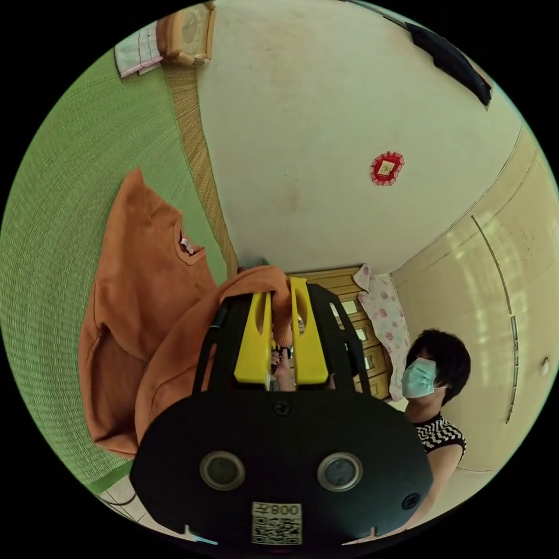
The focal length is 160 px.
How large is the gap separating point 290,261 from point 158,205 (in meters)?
1.787

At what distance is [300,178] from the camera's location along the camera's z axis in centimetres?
100.1

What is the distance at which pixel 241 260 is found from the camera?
1824 millimetres

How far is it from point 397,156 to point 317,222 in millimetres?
915

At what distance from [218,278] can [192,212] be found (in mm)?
424

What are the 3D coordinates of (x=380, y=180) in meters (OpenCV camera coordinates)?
(0.803, -0.845, 1.025)

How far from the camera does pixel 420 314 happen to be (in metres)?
2.342

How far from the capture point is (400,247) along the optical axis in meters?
2.066

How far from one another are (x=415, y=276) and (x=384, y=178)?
233.1 centimetres

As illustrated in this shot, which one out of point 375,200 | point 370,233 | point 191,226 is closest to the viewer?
point 191,226

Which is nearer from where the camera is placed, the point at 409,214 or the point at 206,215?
the point at 206,215

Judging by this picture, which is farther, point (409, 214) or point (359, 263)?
point (359, 263)

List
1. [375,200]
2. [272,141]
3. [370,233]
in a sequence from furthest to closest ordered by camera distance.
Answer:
[370,233] → [375,200] → [272,141]

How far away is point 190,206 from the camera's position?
1.806 ft

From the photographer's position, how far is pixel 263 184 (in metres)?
1.008

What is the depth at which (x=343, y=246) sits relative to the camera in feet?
6.188

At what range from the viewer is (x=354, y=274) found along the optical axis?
2.362 metres

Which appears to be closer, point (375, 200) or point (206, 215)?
point (206, 215)

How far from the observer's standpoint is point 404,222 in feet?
5.015

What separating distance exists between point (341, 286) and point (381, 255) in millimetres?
835

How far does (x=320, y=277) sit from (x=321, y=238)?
75.2cm

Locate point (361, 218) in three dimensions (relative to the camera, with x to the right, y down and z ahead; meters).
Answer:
(0.801, -0.660, 1.456)

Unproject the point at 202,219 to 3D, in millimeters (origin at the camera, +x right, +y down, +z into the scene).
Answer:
(-376, -308, 694)
